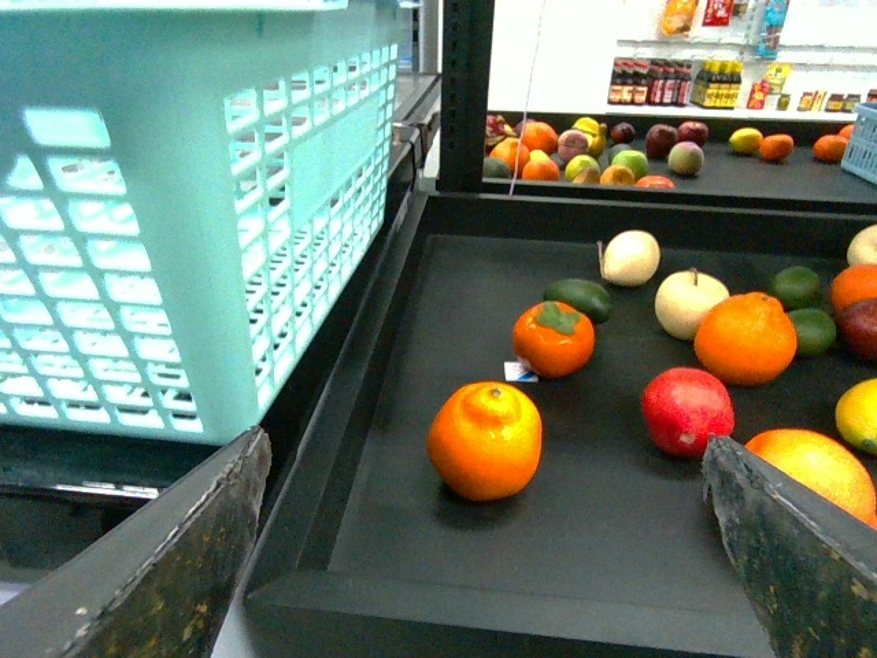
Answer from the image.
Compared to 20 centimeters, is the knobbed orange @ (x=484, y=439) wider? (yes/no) no
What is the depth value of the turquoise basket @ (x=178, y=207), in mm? 197 millimeters
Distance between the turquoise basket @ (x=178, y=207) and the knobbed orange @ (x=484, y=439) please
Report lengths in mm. 290 millimeters
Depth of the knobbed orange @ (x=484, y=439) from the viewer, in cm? 42.3 centimeters
